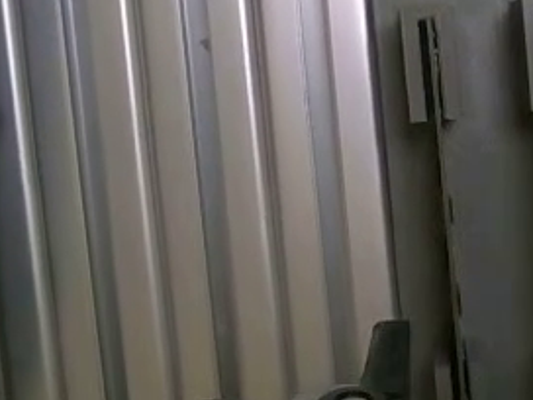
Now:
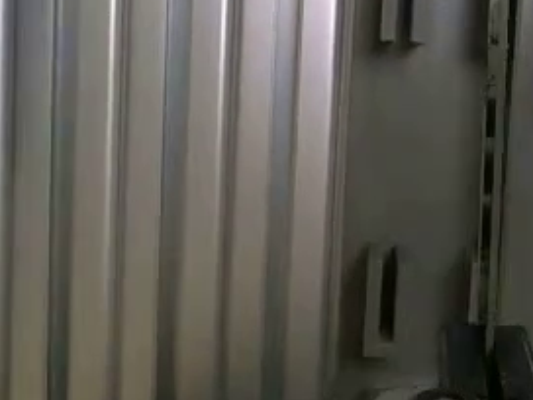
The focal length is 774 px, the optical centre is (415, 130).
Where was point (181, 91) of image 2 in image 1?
[217, 195]
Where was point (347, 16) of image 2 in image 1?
[383, 90]
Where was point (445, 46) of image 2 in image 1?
[495, 108]
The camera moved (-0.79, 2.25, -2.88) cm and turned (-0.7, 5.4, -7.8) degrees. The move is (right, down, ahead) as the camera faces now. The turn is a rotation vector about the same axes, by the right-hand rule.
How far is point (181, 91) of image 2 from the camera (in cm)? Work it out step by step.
In image 1: (217, 195)
Lens distortion: small
Without the rotation = (217, 195) rotated by (0.7, -5.4, 7.8) degrees = (131, 154)
Shift in y = 154 − 91 = 63 px
Pixels from centre = 154 − 130 = 24 px
Depth = (focal length × move down − pixels from centre × move ahead) ÷ shift = (774 × 2.25 − 24 × (-2.88)) ÷ 63 = (1741.5 − (-69.12)) ÷ 63 = 1810.62 ÷ 63 = 28.7 cm
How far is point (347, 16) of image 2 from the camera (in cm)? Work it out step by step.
In image 1: (383, 90)
Lens distortion: small
Without the rotation = (383, 90) rotated by (0.7, -5.4, 7.8) degrees = (316, 71)
Shift in y = 71 − 16 = 55 px
Pixels from centre = 71 − 130 = -59 px
Depth = (focal length × move down − pixels from centre × move ahead) ÷ shift = (774 × 2.25 − (-59) × (-2.88)) ÷ 55 = (1741.5 − 169.92) ÷ 55 = 1571.58 ÷ 55 = 28.6 cm
